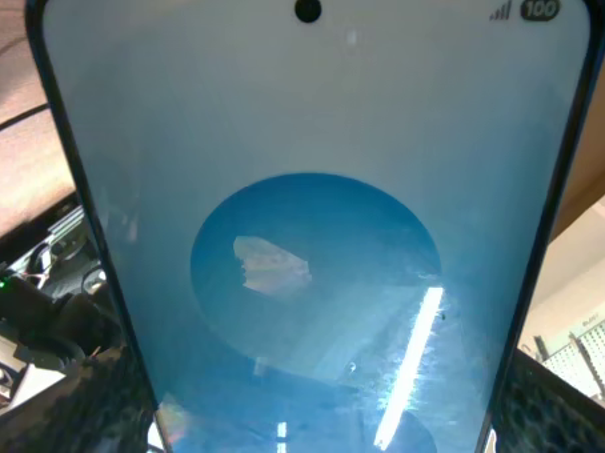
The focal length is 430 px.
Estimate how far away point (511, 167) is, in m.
0.064
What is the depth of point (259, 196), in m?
0.068
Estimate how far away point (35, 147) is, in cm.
44.1
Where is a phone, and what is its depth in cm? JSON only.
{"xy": [320, 125], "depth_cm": 6.2}
